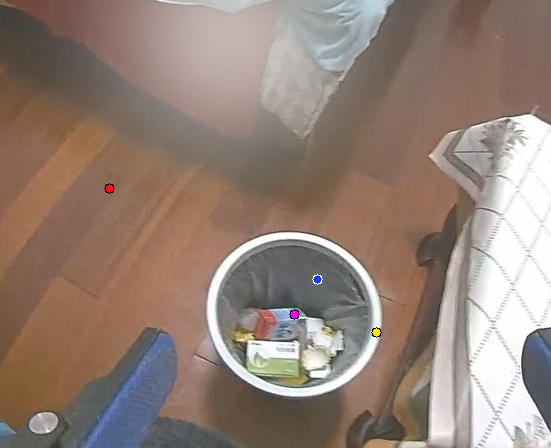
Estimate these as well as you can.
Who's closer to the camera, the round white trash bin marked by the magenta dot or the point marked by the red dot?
the round white trash bin marked by the magenta dot
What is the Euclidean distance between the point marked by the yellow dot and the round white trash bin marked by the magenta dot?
roughly 7.6 inches
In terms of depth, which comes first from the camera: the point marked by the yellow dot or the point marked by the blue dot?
the point marked by the yellow dot
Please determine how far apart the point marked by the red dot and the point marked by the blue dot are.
roughly 23.1 inches
